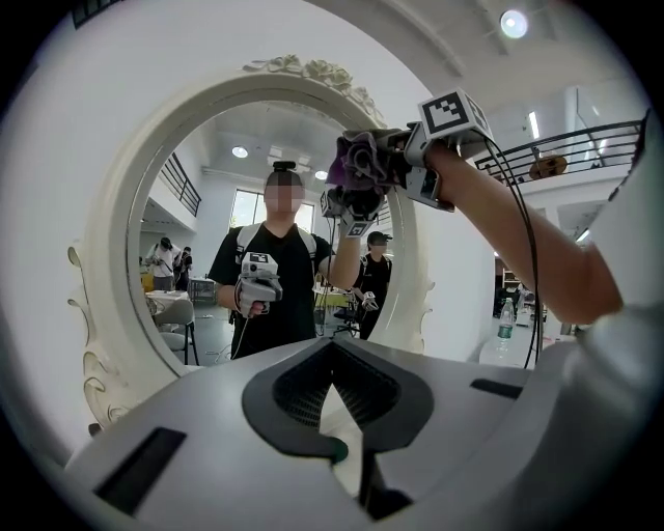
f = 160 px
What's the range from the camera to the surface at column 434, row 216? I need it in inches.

13.0 in

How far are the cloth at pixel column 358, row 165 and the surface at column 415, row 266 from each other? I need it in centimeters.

22.5 cm

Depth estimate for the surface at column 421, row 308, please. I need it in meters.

0.291 m

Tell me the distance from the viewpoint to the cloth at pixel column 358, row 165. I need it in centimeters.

27.1 cm

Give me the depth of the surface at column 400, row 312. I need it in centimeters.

27.7 cm

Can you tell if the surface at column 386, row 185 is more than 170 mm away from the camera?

yep

